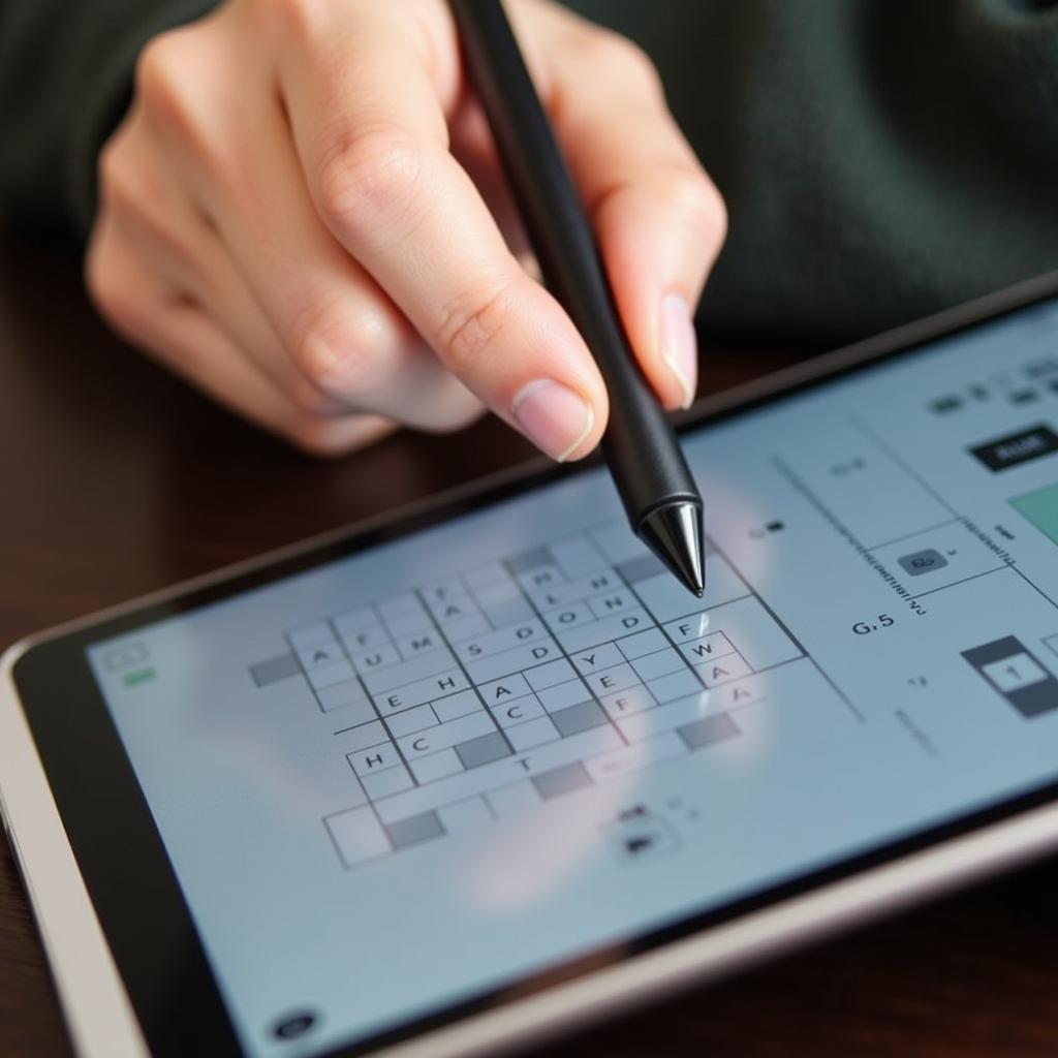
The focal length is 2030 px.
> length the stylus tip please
0.5in.
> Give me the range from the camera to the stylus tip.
About 10.7in from the camera.
